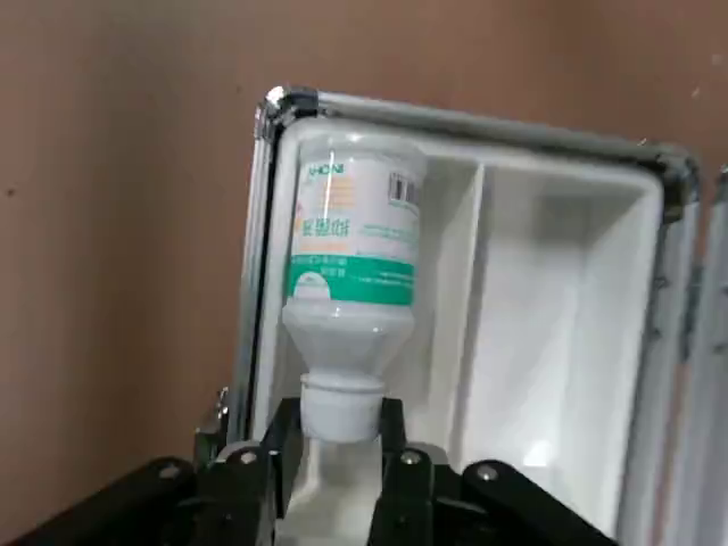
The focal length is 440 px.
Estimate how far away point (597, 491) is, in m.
0.170
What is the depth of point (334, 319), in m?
0.138
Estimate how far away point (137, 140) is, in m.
0.250
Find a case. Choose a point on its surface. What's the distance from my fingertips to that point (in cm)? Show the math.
Where the fingertips would meet: at (342, 422), depth ≈ 15.6 cm
Case: at (544, 355), depth ≈ 19.8 cm
Forward = object depth - fingertip depth = 19.8 - 15.6 = 4.2 cm
Right of the fingertips ≈ 8.8 cm
Down from the fingertips ≈ -1.6 cm
Total distance = sqrt(forward^2 + right^2 + down^2) = sqrt(4.2^2 + 8.8^2 + (-1.6)^2) = 9.9 cm
